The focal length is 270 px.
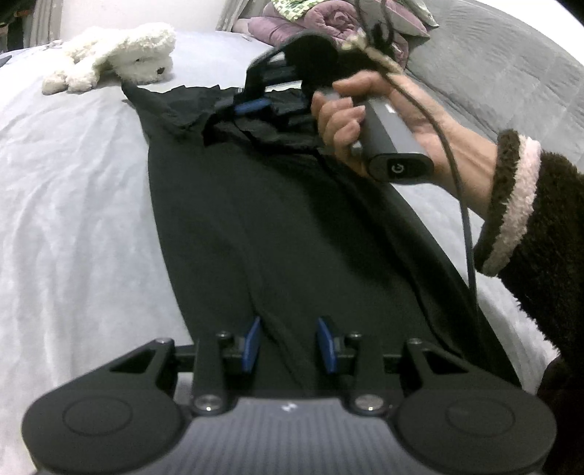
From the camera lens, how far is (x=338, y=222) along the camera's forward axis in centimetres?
24.9

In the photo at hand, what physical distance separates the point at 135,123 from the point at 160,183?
0.138 meters

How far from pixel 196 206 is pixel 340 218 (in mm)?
129

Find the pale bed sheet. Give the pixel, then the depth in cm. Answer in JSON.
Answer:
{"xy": [72, 219], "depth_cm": 15.9}

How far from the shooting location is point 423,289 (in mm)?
219

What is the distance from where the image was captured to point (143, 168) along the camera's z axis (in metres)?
0.220

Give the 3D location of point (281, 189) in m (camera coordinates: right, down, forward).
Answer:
(-0.010, -0.046, 0.256)

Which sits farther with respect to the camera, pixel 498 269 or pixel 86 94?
pixel 86 94

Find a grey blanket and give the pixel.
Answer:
[492, 73]

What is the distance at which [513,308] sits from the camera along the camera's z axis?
26.2 centimetres

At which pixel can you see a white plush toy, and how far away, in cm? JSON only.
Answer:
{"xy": [122, 54], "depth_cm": 31.7}

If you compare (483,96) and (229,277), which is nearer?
(229,277)

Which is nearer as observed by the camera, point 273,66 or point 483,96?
point 273,66

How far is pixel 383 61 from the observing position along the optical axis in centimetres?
18.1

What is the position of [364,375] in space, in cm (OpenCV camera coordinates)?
(2.2, 4.1, 7.2)

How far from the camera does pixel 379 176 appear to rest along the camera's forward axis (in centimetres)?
17.5

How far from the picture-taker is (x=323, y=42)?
189 millimetres

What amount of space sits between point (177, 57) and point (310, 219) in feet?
2.026

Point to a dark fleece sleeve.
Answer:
(529, 219)

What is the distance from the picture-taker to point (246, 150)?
0.284m

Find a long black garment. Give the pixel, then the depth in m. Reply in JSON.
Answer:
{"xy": [291, 219], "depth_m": 0.232}

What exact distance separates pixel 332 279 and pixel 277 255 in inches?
1.77
